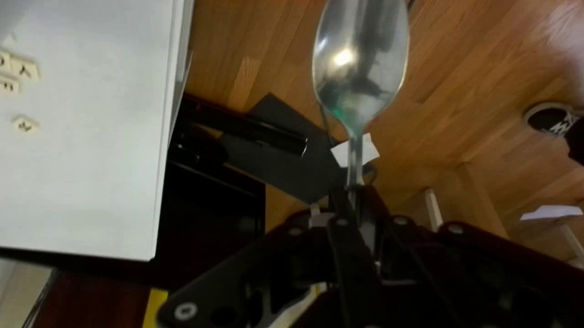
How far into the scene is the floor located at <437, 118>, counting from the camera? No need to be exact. Close to 128 centimetres.
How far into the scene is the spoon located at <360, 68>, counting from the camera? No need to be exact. Close to 16 centimetres.
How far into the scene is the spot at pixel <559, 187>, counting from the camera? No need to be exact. Close to 165 centimetres.
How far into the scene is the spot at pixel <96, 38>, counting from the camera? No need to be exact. Close to 28 centimetres.
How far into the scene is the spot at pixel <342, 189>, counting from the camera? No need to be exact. Close to 16 centimetres.
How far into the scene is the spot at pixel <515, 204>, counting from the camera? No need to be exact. Close to 178 centimetres.
